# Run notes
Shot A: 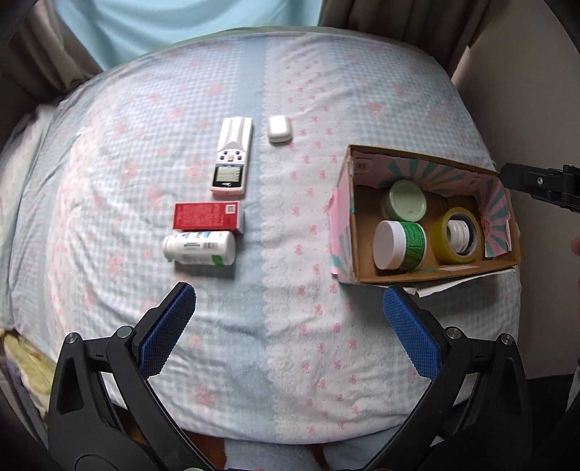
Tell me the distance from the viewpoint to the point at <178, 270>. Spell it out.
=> Thirty-two centimetres.
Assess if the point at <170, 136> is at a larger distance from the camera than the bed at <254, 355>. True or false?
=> True.
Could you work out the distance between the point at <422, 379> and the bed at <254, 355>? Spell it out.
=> Twenty-eight centimetres.
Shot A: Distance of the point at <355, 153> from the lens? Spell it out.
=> Twenty-eight centimetres.
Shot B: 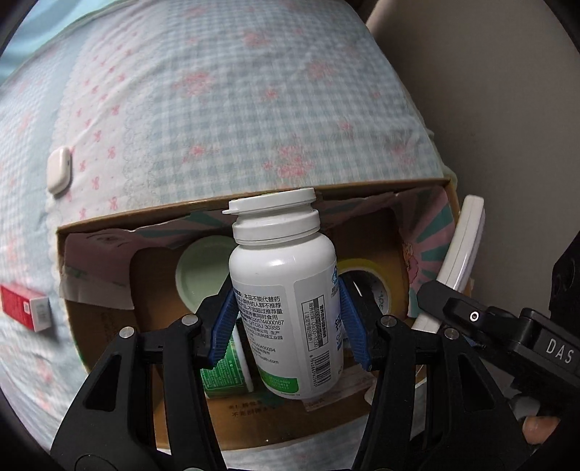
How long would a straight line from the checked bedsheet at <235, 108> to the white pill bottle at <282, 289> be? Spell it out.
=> Twenty-two centimetres.
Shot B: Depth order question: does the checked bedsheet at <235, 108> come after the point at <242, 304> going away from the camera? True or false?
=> True.
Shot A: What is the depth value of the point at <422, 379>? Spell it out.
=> Twenty-six centimetres.
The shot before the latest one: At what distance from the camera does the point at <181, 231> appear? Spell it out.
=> Thirty-two centimetres.
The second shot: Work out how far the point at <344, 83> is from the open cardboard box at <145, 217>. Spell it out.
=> Thirty centimetres.
